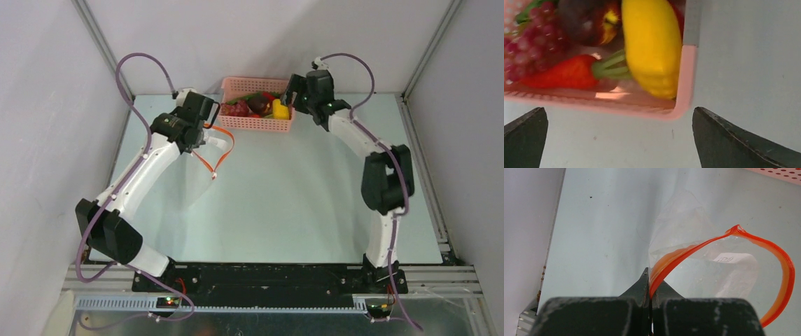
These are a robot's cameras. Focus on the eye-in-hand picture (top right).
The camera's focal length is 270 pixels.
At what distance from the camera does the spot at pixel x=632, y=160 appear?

~32.3 cm.

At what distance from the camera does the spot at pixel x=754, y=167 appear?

~8.5 cm.

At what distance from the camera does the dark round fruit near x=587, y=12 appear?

~29.2 cm.

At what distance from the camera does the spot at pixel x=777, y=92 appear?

~28.0 cm.

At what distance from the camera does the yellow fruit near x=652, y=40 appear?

~26.7 cm.

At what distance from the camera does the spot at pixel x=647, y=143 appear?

~31.9 cm.

